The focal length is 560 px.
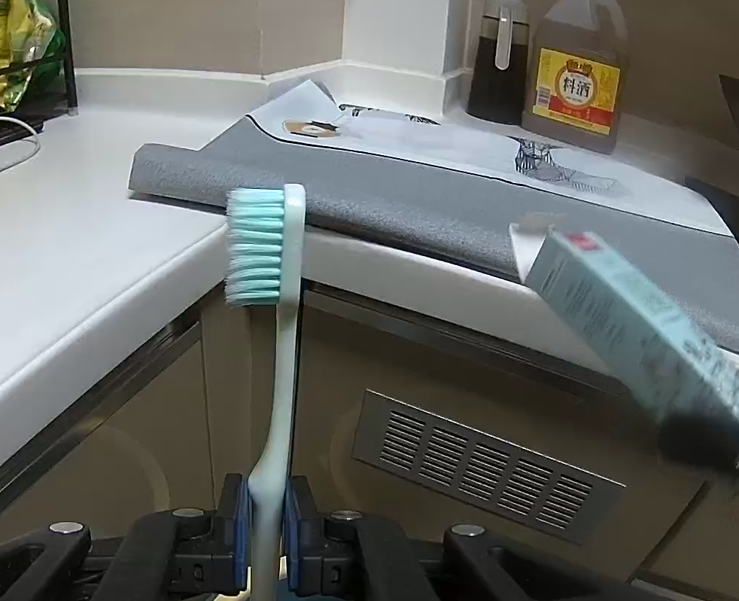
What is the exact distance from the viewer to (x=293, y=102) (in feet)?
1.980

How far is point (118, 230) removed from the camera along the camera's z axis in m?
0.361

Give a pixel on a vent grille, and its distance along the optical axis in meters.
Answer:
[488,468], 0.445 meters

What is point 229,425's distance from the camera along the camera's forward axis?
0.486 m

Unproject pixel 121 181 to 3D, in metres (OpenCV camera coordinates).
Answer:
(-0.210, -0.108, 0.445)

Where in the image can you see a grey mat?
(472, 212)

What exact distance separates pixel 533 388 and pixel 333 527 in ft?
1.059

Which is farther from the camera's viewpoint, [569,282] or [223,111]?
[223,111]

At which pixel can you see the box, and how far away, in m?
[645, 332], 0.202 m

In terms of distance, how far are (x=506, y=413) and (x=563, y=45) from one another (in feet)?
1.779

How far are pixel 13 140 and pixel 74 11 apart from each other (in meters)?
0.215

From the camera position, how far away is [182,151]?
40.4 centimetres

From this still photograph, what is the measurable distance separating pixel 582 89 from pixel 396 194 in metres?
0.451

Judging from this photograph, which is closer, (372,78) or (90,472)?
(90,472)

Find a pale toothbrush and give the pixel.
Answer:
(284,332)

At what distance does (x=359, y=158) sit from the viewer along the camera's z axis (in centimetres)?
50.4

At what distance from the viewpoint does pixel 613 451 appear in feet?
1.283

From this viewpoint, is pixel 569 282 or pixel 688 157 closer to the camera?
pixel 569 282

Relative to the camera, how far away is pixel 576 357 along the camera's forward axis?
0.346m

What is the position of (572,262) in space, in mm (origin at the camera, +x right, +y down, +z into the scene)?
(87, -17, 228)

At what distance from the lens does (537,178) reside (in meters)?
0.523
